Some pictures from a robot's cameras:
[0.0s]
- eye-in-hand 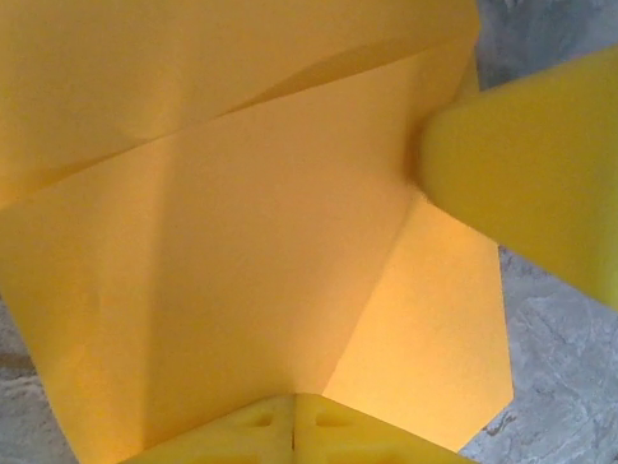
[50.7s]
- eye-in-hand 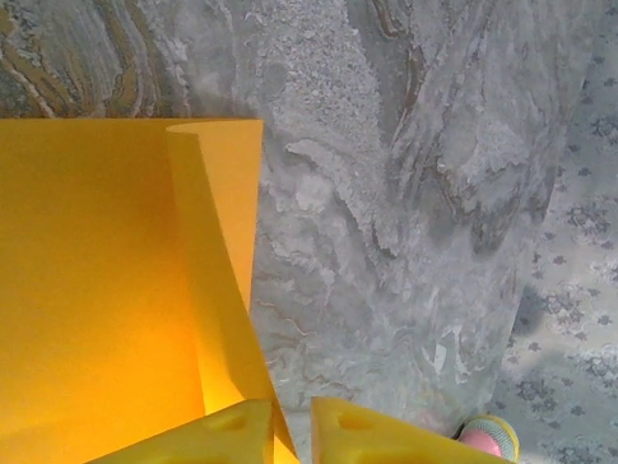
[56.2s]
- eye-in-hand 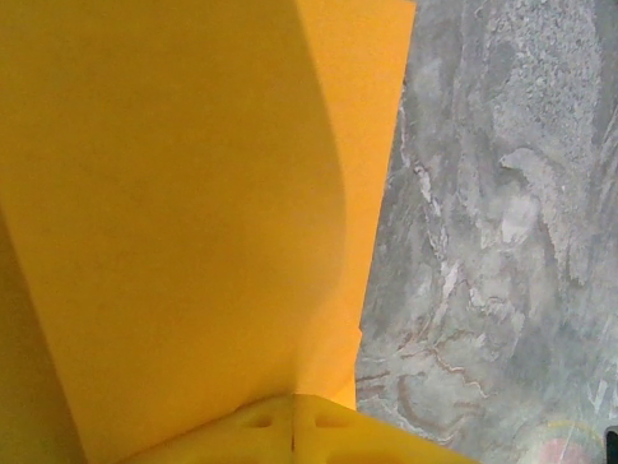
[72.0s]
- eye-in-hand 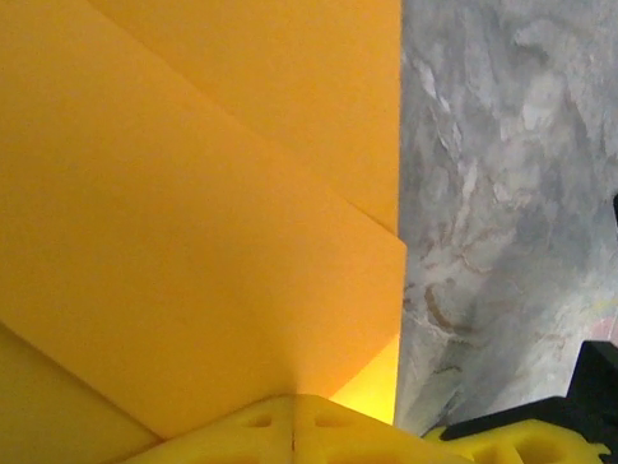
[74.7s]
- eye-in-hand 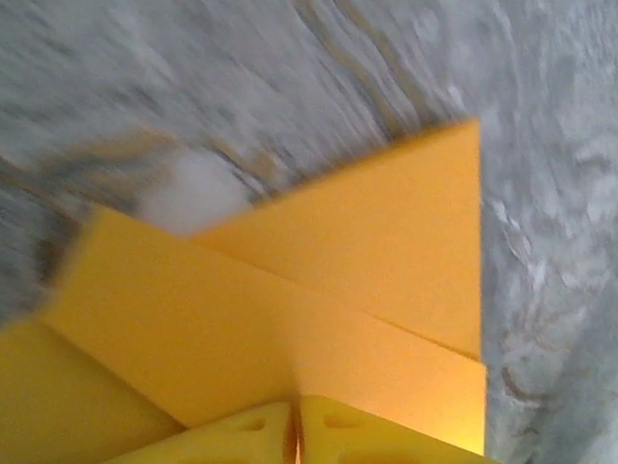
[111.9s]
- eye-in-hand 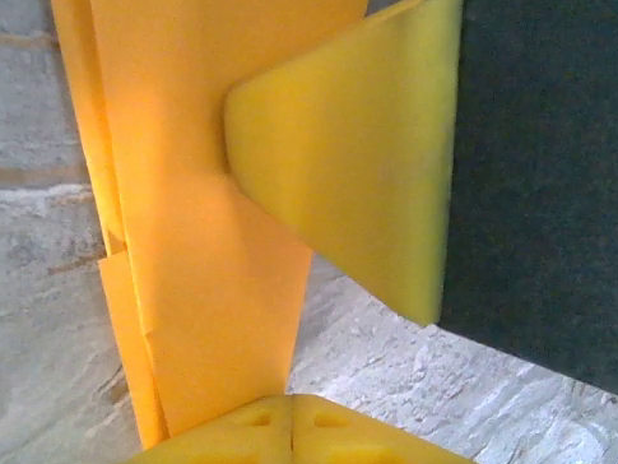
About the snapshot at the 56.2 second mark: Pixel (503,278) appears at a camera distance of 15 cm.
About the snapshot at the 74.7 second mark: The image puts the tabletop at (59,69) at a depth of 6 cm.
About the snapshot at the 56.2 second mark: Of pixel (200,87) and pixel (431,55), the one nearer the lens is pixel (200,87).
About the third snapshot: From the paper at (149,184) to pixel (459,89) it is 7 cm.
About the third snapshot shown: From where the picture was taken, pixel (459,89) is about 11 cm away.
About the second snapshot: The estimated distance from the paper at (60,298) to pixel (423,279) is 24 cm.
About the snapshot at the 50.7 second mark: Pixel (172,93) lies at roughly 13 cm from the camera.
